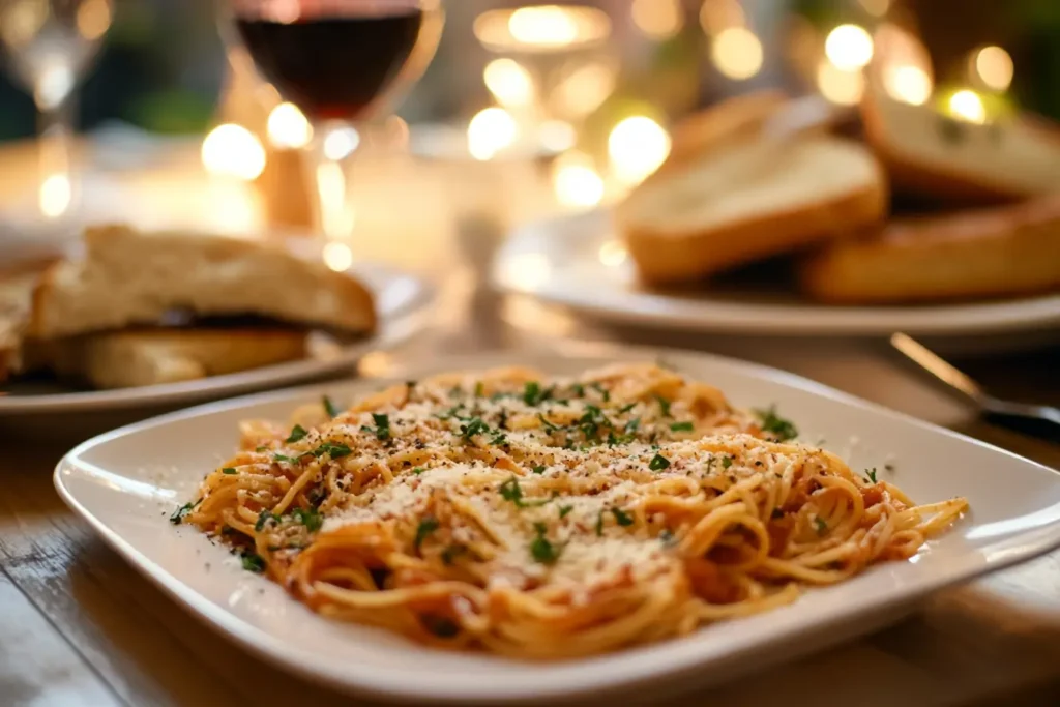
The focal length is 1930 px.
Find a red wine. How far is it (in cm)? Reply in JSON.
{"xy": [334, 56], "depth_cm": 80.8}
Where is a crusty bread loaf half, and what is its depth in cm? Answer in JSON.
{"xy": [190, 283], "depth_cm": 73.5}
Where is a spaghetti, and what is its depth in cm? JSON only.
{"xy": [549, 512], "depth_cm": 54.6}
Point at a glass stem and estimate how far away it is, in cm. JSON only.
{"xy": [56, 157], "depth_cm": 104.3}
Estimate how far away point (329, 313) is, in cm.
74.5
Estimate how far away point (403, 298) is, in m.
0.801
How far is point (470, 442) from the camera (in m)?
0.595
